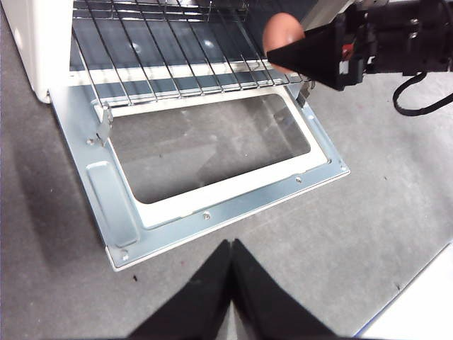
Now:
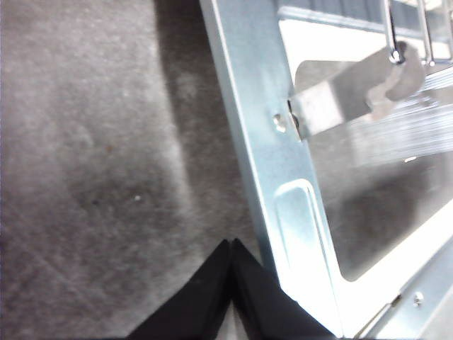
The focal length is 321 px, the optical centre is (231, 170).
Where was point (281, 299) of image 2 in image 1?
on the gripper
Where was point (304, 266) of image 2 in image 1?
[124, 196]
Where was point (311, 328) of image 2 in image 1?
on the gripper
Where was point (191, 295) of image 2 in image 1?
on the gripper
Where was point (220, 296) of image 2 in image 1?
on the gripper
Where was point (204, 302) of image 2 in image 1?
on the gripper
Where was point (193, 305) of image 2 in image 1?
on the gripper
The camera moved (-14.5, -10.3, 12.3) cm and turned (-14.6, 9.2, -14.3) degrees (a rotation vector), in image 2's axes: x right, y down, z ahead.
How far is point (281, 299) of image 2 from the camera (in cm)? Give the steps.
Same point in image 1: it moves with the camera, so can't triangulate
Estimated depth ≈ 7.7 cm
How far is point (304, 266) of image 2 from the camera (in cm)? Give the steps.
Same point in image 1: (124, 196)
Lens distortion: small
Without the rotation = (124, 196) rotated by (14.6, -9.2, 14.3) degrees = (67, 76)
Disparity in x = 67 - 304 = -237 px
Pixels from centre = 67 - 231 = -164 px
Depth = (focal length * move right - pixels from centre * move ahead) / disparity = (321 * (-14.5) - (-164) * 12.3) / (-237) = (-4654.5 - (-2017.2)) / (-237) = -2637.3 / (-237) = 11.1 cm
